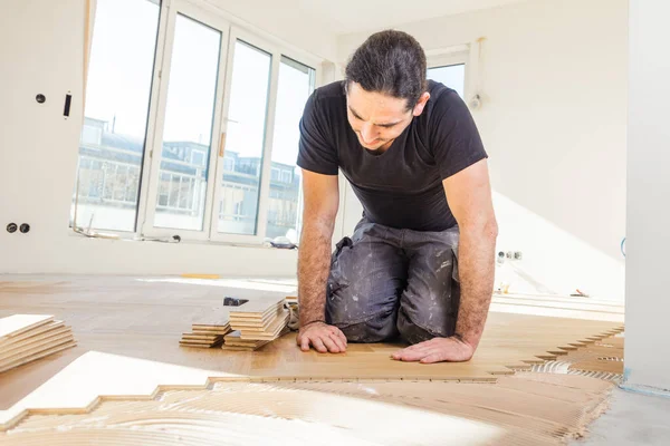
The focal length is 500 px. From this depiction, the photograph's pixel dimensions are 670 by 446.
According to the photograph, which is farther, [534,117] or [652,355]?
[534,117]

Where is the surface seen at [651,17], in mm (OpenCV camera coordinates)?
(771, -502, 1220)

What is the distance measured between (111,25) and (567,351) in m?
4.22

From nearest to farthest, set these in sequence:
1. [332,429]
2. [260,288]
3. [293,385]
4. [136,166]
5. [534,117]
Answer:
[332,429], [293,385], [260,288], [136,166], [534,117]

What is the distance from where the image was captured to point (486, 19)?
558 centimetres

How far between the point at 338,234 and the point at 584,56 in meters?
3.37

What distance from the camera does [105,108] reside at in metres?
4.20

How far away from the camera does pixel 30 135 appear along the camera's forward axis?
11.9 feet

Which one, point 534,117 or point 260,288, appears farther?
point 534,117

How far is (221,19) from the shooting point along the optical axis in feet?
16.6

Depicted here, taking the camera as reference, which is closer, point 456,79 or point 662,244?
point 662,244

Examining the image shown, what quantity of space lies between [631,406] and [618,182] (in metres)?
4.38

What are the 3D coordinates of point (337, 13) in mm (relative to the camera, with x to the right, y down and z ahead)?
(33, -2471, 5910)

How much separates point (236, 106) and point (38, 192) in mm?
2202

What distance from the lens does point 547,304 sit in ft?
12.2

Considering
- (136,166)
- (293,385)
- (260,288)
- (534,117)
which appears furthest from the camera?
(534,117)

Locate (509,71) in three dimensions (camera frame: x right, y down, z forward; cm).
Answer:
(190, -164, 544)

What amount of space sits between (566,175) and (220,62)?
3.69m

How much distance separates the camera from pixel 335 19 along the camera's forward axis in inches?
239

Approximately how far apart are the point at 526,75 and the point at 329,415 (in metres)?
5.27

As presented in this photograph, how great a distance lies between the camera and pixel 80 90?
388cm

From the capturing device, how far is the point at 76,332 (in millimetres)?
1524

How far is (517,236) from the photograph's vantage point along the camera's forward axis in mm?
5270
